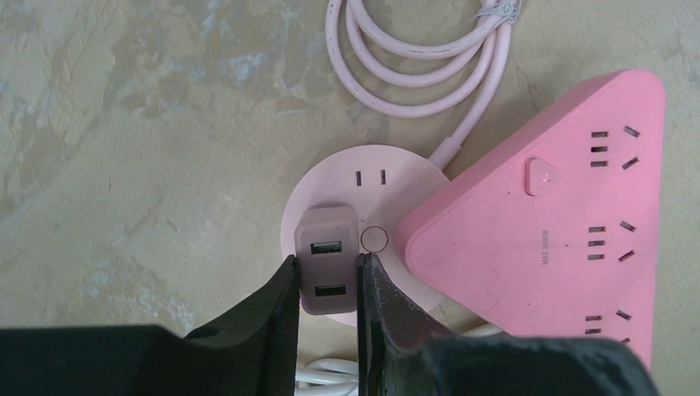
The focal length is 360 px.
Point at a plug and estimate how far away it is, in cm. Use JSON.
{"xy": [327, 241], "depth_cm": 13.6}
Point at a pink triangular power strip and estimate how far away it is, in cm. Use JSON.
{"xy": [531, 238], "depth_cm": 15.7}
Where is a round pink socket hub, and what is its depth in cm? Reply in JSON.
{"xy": [377, 179], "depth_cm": 18.0}
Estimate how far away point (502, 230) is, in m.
0.16
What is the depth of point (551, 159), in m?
0.15
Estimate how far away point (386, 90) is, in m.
0.21
